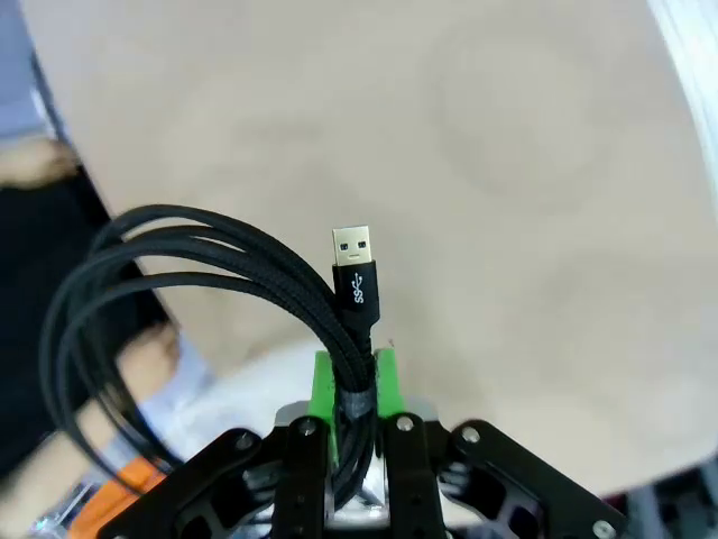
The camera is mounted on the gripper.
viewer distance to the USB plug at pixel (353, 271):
13 cm.
